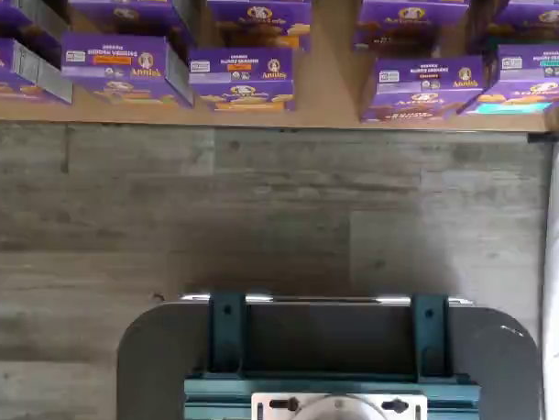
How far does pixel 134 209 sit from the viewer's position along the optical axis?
1.004 metres

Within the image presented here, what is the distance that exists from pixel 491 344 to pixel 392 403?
0.144 metres

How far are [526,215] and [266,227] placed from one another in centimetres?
45.7

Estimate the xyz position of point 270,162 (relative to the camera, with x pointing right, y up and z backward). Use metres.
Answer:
(-0.016, 0.085, -0.991)

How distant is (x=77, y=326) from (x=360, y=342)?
22.98 inches

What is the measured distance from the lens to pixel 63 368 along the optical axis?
3.302 ft

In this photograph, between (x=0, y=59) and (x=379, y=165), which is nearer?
(x=0, y=59)

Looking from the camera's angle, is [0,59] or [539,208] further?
[539,208]

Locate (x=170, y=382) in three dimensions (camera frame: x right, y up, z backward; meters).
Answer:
(-0.130, -0.207, -0.664)

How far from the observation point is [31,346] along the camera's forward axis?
1.010 meters

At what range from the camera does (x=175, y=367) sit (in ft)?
2.178

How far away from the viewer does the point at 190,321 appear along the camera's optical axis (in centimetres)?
66.4

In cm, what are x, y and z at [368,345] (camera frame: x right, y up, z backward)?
(10.6, -16.0, -65.2)

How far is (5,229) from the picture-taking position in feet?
3.331

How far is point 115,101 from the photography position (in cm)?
89.0

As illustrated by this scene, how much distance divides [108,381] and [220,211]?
1.202 ft

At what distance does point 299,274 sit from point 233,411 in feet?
1.355

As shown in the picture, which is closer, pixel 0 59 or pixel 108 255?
pixel 0 59

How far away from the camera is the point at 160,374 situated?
0.665 meters

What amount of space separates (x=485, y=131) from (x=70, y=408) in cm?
87.7

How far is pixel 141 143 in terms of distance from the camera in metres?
1.004
